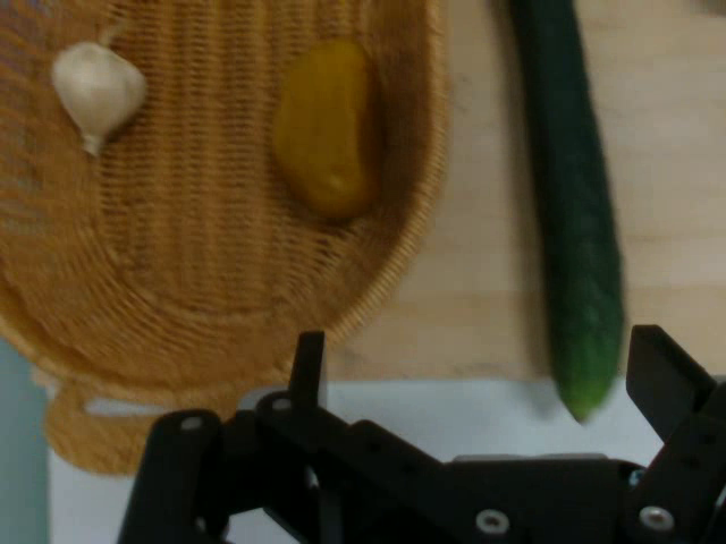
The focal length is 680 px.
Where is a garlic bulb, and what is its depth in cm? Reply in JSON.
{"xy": [96, 87], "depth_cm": 38.0}
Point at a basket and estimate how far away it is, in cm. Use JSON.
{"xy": [204, 306], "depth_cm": 38.6}
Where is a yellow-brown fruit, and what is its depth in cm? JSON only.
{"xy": [326, 127], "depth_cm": 34.5}
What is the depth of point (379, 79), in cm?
36.9
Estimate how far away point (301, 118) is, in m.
0.35
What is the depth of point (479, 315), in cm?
36.1
